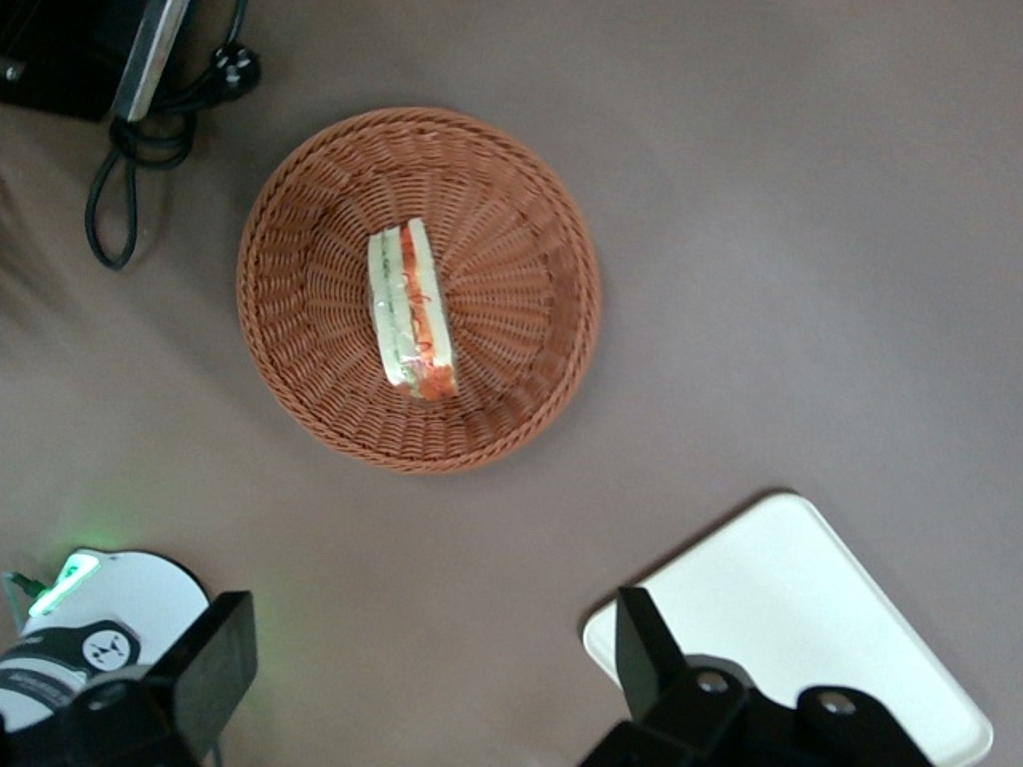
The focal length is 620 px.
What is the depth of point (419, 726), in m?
0.687
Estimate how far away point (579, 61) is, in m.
0.492
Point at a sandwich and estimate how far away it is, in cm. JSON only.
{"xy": [409, 310], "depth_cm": 45.5}
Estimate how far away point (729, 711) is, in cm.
9.8
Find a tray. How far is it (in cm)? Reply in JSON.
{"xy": [831, 609], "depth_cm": 60.8}
